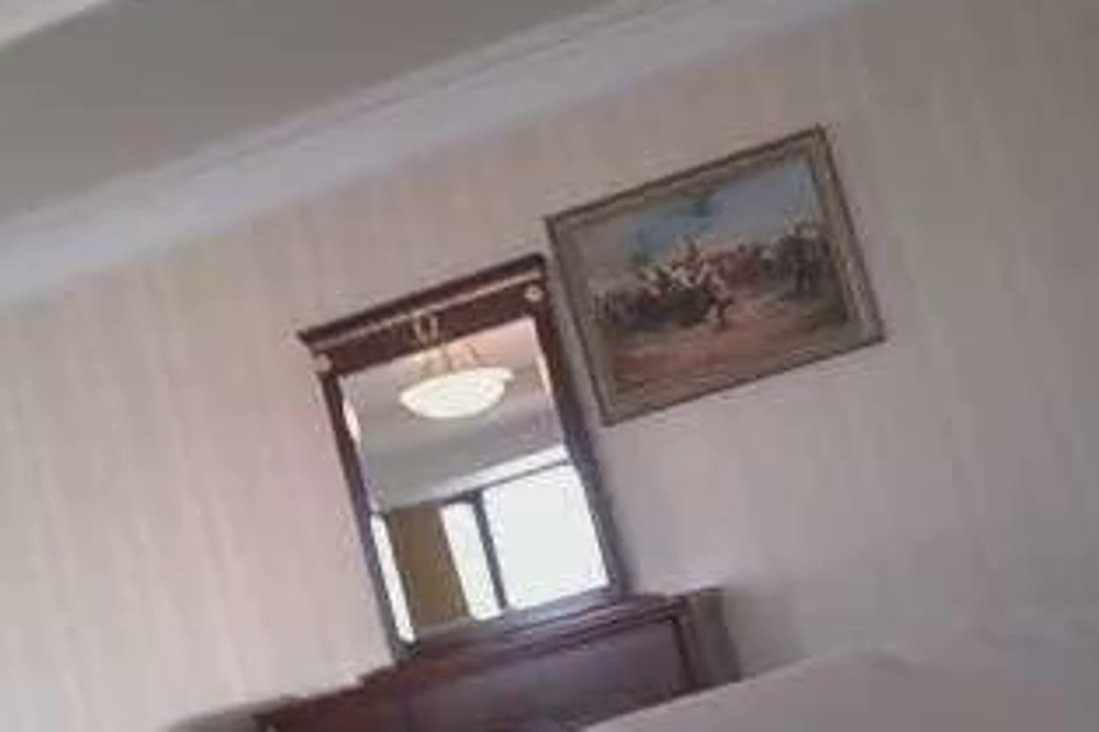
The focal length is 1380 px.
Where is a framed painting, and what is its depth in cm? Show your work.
Pixel: (715, 278)
Endpoints: (575, 318), (853, 233)
Apparent size = √((853 − 575)² + (318 − 233)²) = 291 px
True size ≈ 78.6 cm
Depth = focal length × true size / apparent size = 1380 × 78.6 / 291 = 372.7 cm
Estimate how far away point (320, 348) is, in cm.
386.0
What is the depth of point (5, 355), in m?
4.128
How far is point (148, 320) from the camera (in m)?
4.042
